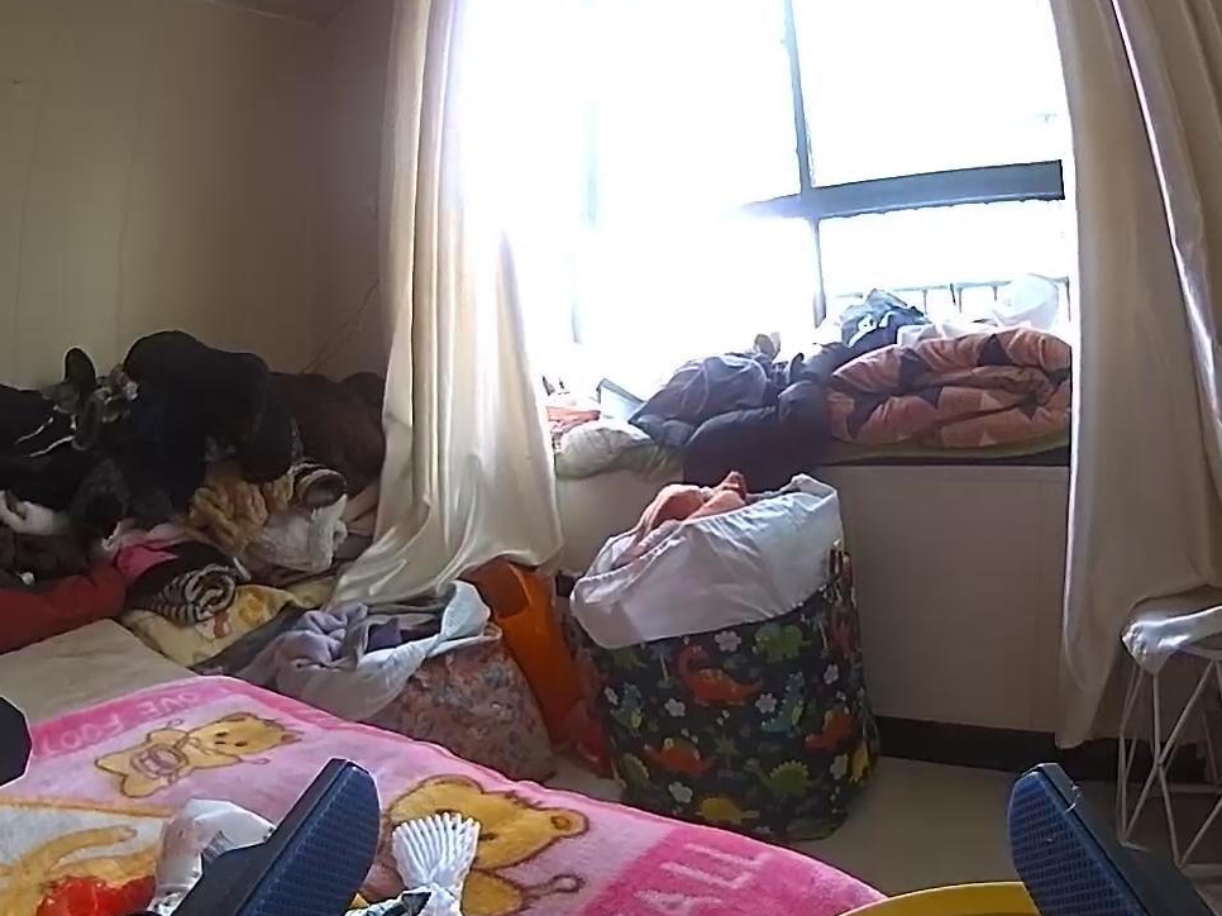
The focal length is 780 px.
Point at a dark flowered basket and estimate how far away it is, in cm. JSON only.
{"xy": [746, 728], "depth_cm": 129.8}
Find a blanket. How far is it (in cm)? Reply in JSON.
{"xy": [992, 385], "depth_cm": 142.3}
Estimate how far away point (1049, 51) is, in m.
1.09
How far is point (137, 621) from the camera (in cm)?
142.7
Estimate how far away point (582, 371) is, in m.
2.29
